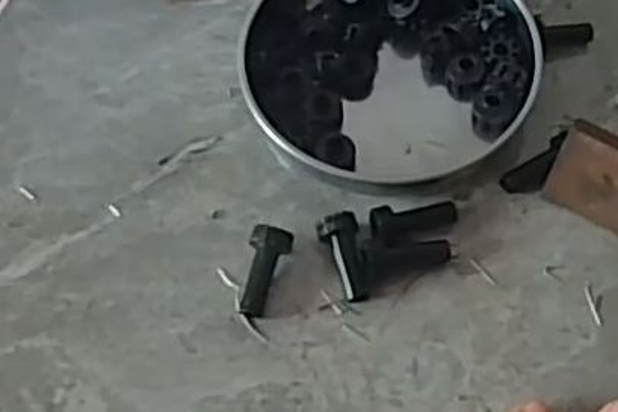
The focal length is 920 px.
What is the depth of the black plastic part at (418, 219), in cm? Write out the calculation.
Endpoints: (369, 226), (458, 218)
Actual span ≈ 3.9 cm
Span in pixels = √((458 − 369)² + (226 − 218)²) = 89 px
Depth = focal length × actual span ÷ span in pixels = 920 × 3.9 ÷ 89 = 40.3 cm
